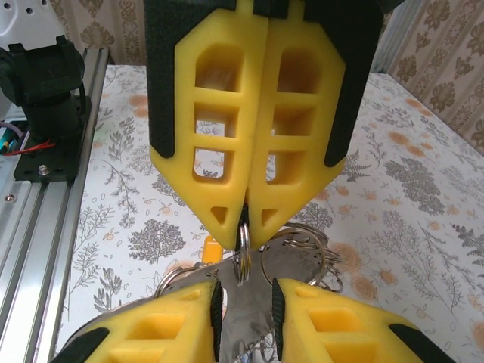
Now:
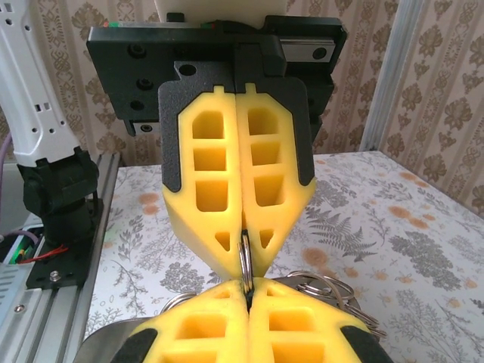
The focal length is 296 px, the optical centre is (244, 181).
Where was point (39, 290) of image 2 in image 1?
[28, 182]
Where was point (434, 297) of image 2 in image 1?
[417, 219]
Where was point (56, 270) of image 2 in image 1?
[44, 164]
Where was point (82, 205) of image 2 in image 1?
[66, 100]
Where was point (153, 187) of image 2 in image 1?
[145, 90]
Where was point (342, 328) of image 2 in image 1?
on the gripper
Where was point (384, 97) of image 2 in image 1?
[406, 11]
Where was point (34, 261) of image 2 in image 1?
[20, 154]
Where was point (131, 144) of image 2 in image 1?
[121, 39]
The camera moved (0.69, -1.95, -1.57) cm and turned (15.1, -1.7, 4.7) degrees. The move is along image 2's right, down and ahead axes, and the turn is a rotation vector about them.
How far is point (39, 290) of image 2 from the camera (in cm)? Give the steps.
Match in image 1: (28, 182)
Lens distortion: small
Corrected for the turn = (28, 182) rotated by (-15.1, 1.7, -4.7) degrees = (36, 279)
Disparity in y = 279 - 290 = -11 px
Pixels from centre = 279 - 181 = 98 px
Depth = (focal length × move down - pixels from centre × move ahead) / disparity = (296 × (-1.95) - 98 × (-1.57)) / (-11) = (-577.2 - (-153.86)) / (-11) = -423.34 / (-11) = 38.5 cm
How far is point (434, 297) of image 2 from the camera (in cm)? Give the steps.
Match in image 1: (417, 219)
Lens distortion: small
Corrected for the turn = (417, 219) rotated by (-15.1, 1.7, -4.7) degrees = (447, 288)
Disparity in x = 447 - 434 = 13 px
Pixels from centre = 447 - 244 = 203 px
Depth = (focal length × move right - pixels from centre × move ahead) / disparity = (296 × 0.69 - 203 × (-1.57)) / 13 = (204.24 - (-318.71)) / 13 = 522.95 / 13 = 40.2 cm
